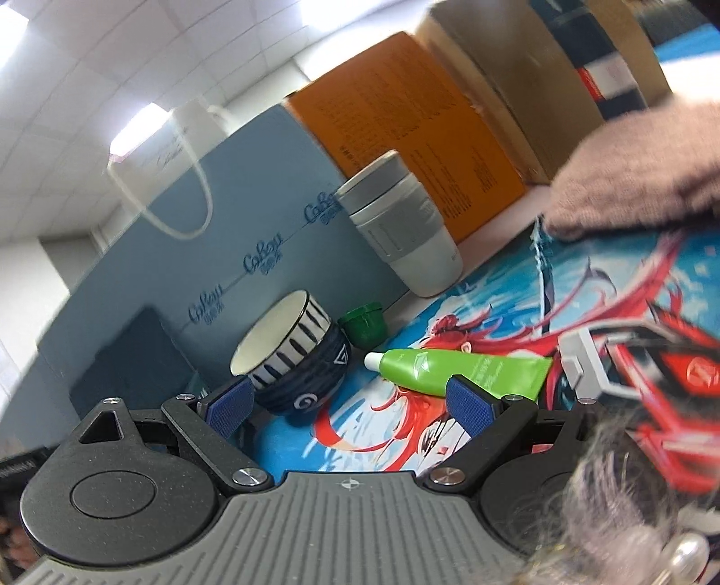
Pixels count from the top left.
From where the picture was taken, the point at 370,571 is about 3.4 cm away.
From the camera's viewpoint, the closer of the point at 169,118 and the point at 537,236 is the point at 537,236.
Out of the point at 635,289 and the point at 220,35, the one further from the camera is the point at 220,35.
The depth at the point at 449,54 is 32.6 cm.
